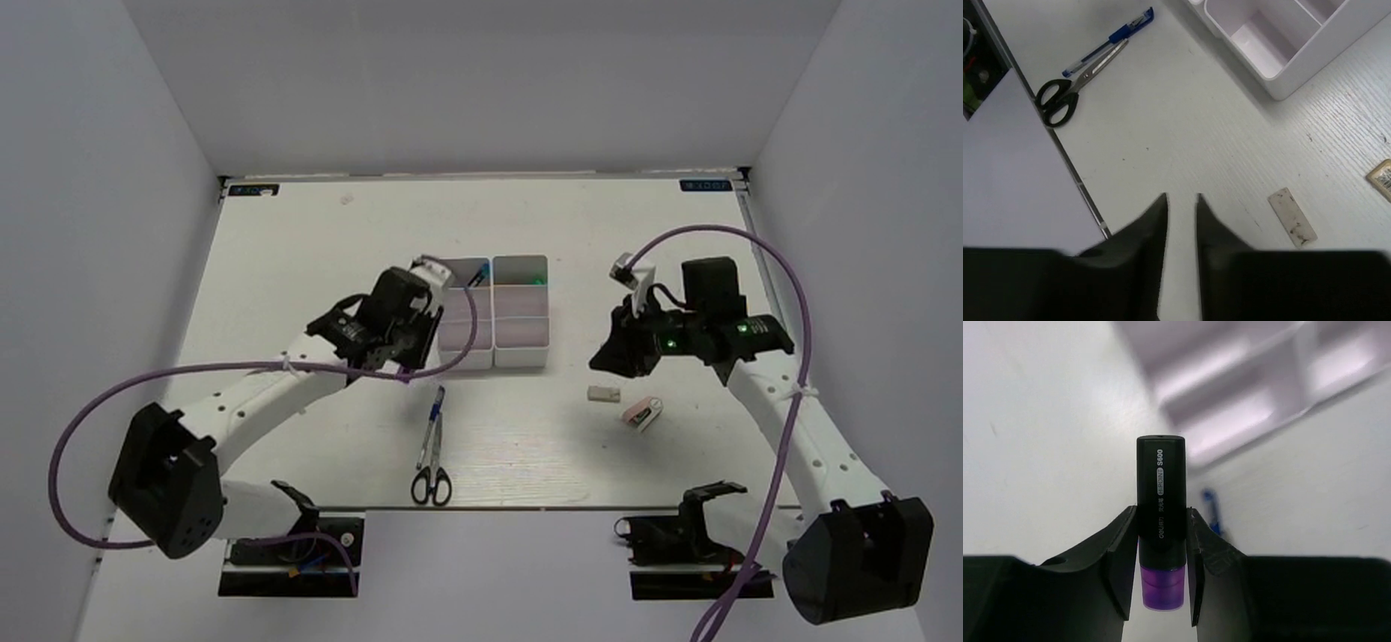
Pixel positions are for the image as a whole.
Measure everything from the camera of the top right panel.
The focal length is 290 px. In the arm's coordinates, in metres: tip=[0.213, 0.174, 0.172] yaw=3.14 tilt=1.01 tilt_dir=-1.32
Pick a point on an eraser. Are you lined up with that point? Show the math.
Eraser: pixel (1292, 217)
Spot straight below the gripper: (1245, 197)
Error right in the image ≈ 0.046 m
Error up in the image ≈ -0.018 m
Image right, in the arm's axes = (cos(yaw), sin(yaw)) = (cos(3.14), sin(3.14)) = (-1.000, 0.002)
Image up, in the arm's axes = (-sin(yaw), cos(yaw)) = (-0.002, -1.000)
Move = error right × image right + error up × image up = 0.046 × (-1.000, 0.002) + (-0.018) × (-0.002, -1.000) = (-0.046, 0.018) m
Goal = tip + move = (0.213, 0.174) + (-0.046, 0.018) = (0.167, 0.192) m
Distance to move = √((-0.046)² + 0.018²) = 0.049 m
Lined up (within 0.02 m)? 0.049 ≥ 0.02, so no
